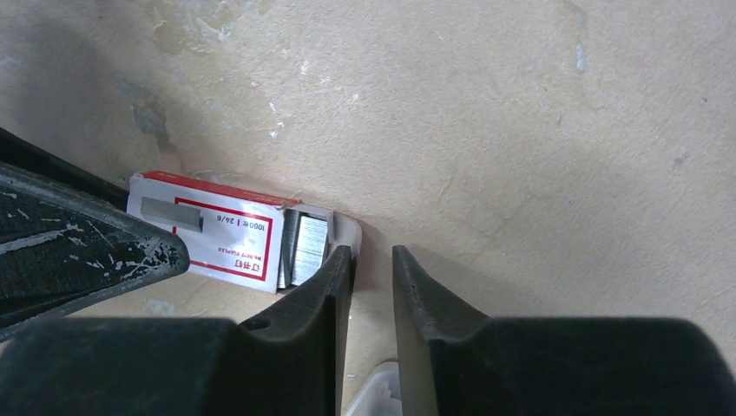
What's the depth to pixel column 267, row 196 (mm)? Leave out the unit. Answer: 160
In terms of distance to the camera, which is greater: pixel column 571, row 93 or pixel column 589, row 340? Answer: pixel column 571, row 93
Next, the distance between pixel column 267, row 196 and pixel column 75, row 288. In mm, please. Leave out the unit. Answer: 72
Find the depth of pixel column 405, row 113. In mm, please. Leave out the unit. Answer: 150
